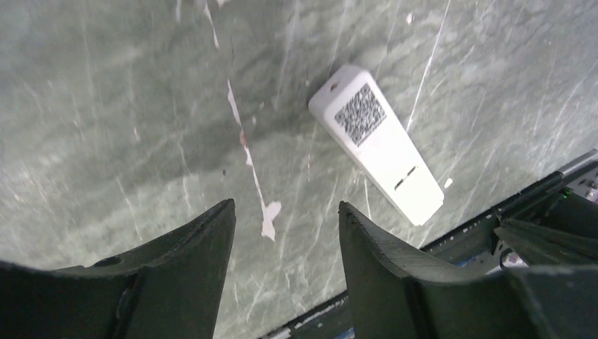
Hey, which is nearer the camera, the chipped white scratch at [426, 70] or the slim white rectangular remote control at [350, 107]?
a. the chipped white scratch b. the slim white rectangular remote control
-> b
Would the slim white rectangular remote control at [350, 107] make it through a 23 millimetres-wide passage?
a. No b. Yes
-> a
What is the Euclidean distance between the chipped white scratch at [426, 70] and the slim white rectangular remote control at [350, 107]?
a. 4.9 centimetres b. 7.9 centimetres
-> b
